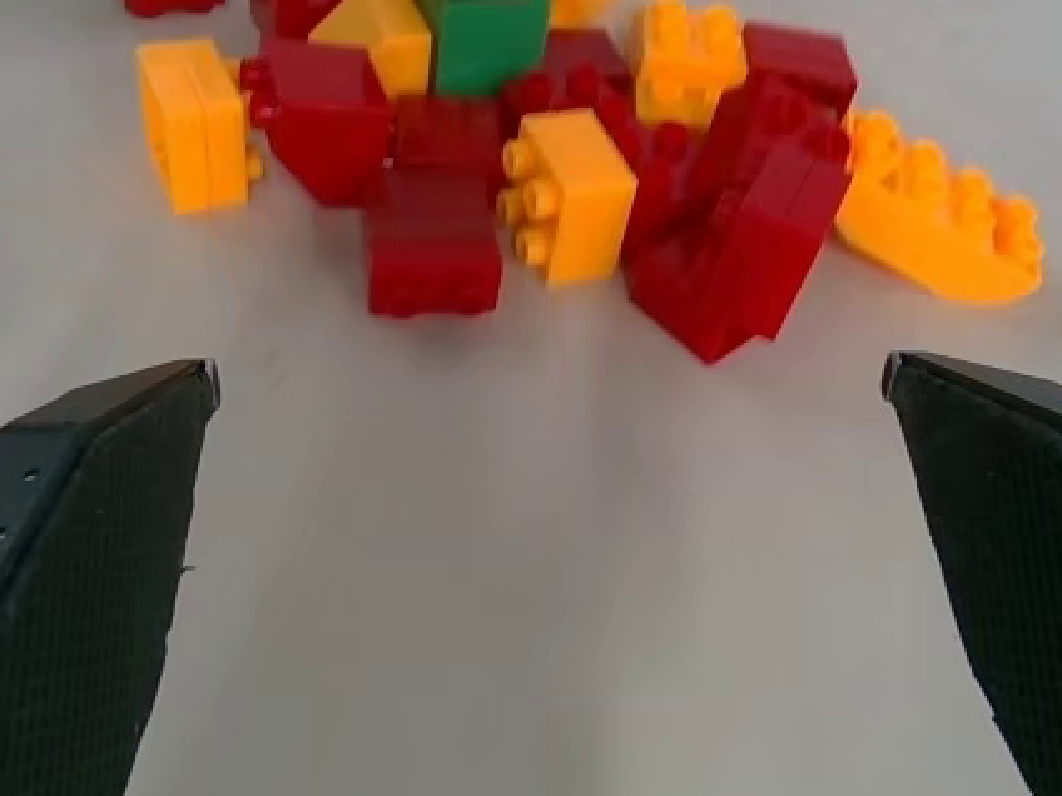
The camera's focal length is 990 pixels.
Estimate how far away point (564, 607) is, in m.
0.188
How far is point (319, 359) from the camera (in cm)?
22.5
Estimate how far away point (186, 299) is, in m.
0.234
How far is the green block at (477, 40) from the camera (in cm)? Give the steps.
Real span: about 3.1 cm
Opposite edges: (434, 45), (543, 35)
Apparent span = sqrt((543 - 434)^2 + (45 - 35)^2) = 109 px
Distance from the camera = focal length * real span / apparent span = 990 * 3.1 / 109 = 28.2 cm
